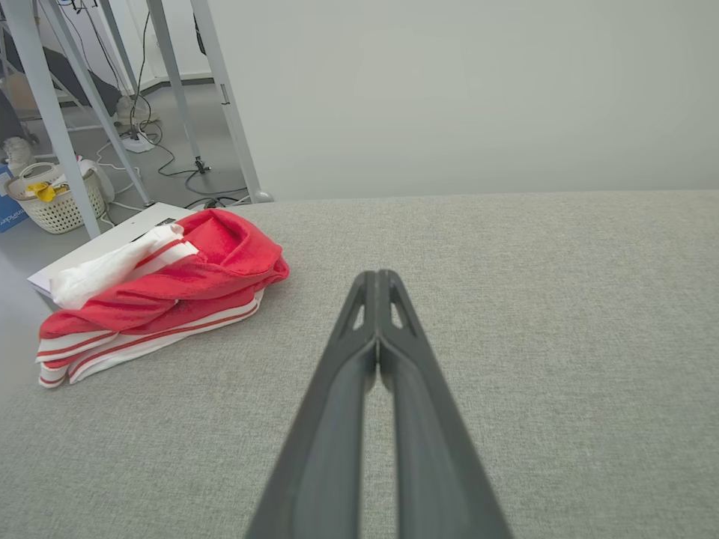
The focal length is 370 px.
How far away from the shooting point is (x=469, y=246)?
33.1 centimetres

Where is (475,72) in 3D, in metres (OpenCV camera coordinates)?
(0.168, -0.285, 0.512)

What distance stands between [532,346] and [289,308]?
0.593 feet

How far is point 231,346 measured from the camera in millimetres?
271

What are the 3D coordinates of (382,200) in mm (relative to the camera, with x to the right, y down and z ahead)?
(27, -82, 427)

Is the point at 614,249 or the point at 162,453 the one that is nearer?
the point at 162,453

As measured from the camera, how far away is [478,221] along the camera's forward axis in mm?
366

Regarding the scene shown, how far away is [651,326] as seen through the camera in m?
0.25

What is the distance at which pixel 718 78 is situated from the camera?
0.46m

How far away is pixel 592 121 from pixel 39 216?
1403mm

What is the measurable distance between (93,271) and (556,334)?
1.054 ft

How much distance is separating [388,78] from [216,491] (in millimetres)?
545

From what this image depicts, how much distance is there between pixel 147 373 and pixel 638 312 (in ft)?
1.17

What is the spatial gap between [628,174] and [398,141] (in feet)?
1.23

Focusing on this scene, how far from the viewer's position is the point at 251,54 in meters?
0.55

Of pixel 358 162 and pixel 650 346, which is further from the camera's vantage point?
pixel 358 162

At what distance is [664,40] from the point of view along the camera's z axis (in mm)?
446

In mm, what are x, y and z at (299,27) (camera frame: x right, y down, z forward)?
(-87, -352, 510)

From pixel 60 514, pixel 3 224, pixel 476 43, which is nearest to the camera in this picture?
pixel 60 514

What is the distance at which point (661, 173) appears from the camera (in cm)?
55.8

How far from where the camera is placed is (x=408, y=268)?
1.034 feet

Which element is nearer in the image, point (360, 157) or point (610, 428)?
point (610, 428)

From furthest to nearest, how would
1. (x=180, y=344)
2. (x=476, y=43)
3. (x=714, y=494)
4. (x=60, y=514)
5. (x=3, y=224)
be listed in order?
1. (x=3, y=224)
2. (x=476, y=43)
3. (x=180, y=344)
4. (x=60, y=514)
5. (x=714, y=494)
